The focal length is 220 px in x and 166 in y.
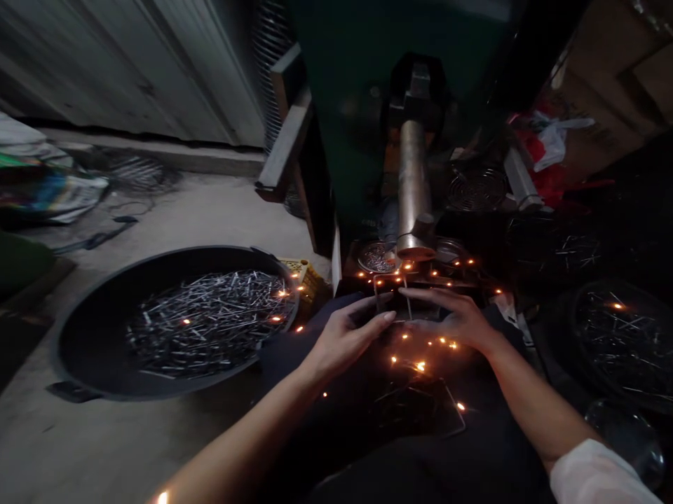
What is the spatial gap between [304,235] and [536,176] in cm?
103.8

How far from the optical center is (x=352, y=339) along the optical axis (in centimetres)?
26.4

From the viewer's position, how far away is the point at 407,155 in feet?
0.920

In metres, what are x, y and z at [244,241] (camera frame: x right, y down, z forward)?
(-0.384, -0.060, 1.204)

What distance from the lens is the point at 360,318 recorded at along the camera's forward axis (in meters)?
0.297

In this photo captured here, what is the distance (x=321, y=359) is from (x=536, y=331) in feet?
2.134

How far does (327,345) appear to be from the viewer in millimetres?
271

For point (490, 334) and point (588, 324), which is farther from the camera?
point (588, 324)

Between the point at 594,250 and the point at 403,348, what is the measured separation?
0.682 metres

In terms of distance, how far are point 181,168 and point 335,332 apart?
1525 millimetres

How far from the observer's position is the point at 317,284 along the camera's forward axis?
1025 mm

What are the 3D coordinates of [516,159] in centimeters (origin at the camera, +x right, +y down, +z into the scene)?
(28.9, -20.9, 29.0)

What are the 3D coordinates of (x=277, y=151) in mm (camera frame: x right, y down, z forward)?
(-78, -191, 365)

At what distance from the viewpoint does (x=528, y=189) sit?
257 millimetres

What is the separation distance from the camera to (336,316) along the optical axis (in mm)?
291

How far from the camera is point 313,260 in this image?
3.813ft

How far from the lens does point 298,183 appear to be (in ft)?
2.163

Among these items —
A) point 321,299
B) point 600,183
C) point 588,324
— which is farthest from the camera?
point 321,299

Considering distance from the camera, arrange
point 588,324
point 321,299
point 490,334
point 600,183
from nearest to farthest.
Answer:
point 490,334
point 588,324
point 600,183
point 321,299

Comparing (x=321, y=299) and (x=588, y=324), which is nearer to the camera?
(x=588, y=324)

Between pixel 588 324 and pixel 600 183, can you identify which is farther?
pixel 600 183

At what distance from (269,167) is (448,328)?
1.243 ft

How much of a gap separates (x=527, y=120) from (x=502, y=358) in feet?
2.273
